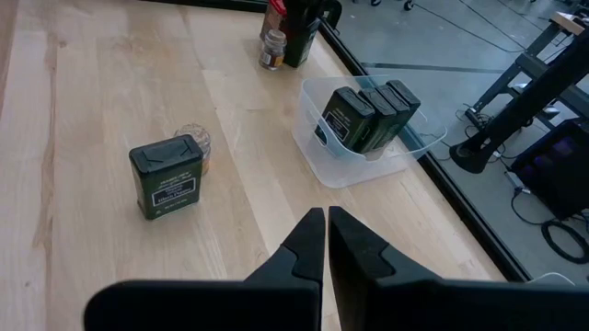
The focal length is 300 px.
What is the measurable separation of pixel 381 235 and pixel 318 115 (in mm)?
173

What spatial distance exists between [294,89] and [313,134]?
156mm

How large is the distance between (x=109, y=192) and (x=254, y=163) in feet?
0.55

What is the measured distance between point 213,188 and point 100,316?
0.32 m

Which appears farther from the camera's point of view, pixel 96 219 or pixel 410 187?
pixel 410 187

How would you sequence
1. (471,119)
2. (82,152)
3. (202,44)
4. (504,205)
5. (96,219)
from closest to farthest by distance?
(96,219), (82,152), (202,44), (504,205), (471,119)

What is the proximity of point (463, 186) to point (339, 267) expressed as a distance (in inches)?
84.35

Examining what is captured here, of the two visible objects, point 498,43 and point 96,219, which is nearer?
point 96,219

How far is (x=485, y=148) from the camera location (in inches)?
80.43

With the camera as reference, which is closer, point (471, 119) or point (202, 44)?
point (202, 44)

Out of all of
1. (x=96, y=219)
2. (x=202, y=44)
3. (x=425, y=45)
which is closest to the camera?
(x=96, y=219)

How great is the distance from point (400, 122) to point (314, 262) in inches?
16.75

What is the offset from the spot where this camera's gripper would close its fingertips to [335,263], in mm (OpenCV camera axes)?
(1, 10, -23)

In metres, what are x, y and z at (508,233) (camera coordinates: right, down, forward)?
(1.271, 0.399, 1.769)

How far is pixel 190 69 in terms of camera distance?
0.47 metres

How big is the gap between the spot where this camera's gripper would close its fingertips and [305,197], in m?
0.28

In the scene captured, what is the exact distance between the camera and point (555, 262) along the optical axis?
68.16 inches

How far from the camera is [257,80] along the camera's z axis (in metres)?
0.51

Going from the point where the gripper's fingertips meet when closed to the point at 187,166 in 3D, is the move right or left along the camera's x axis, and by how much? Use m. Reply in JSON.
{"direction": "left", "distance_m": 0.111}

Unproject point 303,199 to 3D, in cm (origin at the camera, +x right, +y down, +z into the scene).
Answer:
(0.9, 4.1, 38.1)

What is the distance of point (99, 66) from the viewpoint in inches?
16.44

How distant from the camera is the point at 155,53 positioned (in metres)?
0.47

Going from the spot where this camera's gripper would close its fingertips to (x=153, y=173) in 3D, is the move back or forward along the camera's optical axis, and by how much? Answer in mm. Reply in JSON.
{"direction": "forward", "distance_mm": 143}

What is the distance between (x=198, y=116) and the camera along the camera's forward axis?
1.362ft

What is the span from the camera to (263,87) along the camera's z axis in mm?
500

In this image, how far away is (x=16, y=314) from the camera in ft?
0.75

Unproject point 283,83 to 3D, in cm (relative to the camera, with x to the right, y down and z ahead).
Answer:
(-2.2, -14.7, 52.5)
